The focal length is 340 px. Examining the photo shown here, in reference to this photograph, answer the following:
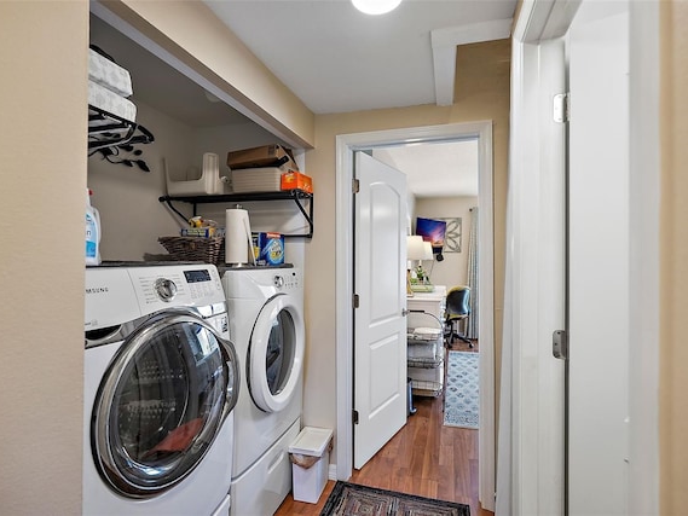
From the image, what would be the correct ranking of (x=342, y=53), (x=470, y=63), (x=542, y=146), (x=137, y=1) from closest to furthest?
(x=137, y=1), (x=542, y=146), (x=342, y=53), (x=470, y=63)

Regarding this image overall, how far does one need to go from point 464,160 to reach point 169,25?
3262 millimetres

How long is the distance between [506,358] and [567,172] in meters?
0.73

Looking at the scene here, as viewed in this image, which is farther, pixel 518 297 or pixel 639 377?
pixel 518 297

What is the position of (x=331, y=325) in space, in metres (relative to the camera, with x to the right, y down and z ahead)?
(-0.07, 0.41, 2.07)

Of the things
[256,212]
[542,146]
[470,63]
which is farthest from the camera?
[256,212]

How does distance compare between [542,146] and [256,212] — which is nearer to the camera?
[542,146]

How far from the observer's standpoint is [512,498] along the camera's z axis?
1211 millimetres

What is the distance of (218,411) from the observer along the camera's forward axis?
1.29m

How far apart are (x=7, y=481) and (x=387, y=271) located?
6.76 ft

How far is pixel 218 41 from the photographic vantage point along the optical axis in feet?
4.12

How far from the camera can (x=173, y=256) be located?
1.79 m

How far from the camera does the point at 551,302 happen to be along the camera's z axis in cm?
109

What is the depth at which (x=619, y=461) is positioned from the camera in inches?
39.0

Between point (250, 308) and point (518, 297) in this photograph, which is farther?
point (250, 308)

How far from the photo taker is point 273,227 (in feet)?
7.10

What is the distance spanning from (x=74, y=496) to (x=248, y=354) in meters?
0.86

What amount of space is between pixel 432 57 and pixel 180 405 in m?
1.69

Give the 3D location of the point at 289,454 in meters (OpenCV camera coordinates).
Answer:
(-0.29, 1.08, 1.85)

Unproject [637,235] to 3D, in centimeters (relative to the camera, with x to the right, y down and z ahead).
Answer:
(34, -3, 39)

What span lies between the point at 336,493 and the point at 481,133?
7.04ft

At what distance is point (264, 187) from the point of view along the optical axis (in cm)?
194

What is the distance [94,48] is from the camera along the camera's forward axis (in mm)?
1044
